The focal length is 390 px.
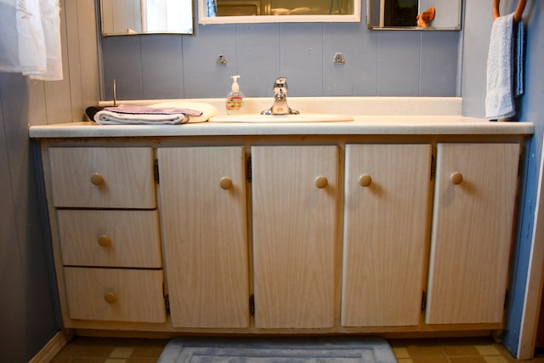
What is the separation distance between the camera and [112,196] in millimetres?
1112

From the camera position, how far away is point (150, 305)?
118 cm

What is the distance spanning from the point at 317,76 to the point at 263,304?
0.88 meters

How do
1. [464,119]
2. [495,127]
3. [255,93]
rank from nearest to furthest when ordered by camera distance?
[495,127], [464,119], [255,93]

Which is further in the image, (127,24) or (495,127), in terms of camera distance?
(127,24)

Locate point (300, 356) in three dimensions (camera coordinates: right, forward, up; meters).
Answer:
(0.09, 1.17, -0.53)

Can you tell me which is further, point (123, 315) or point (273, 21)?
point (273, 21)

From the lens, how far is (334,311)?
3.86 ft

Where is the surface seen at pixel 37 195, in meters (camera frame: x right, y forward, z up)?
(-0.68, 1.14, -0.04)

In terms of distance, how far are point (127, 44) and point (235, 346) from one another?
3.87 feet

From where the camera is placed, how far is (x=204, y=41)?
1508 millimetres

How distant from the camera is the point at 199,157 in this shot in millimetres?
1078

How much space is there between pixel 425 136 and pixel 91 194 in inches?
37.5

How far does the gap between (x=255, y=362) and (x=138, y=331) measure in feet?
1.33

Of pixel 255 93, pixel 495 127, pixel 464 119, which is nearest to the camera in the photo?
pixel 495 127

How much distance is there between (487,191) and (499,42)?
419 mm

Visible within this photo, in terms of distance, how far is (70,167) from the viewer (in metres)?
1.11

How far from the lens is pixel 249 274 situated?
1155 mm

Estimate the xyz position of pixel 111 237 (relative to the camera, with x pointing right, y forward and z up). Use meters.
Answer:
(-0.47, 1.14, -0.16)

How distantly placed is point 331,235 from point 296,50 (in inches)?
30.4

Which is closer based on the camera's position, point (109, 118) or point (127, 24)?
point (109, 118)

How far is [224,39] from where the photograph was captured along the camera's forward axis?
1.50m

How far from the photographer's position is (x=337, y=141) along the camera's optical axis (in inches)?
42.3
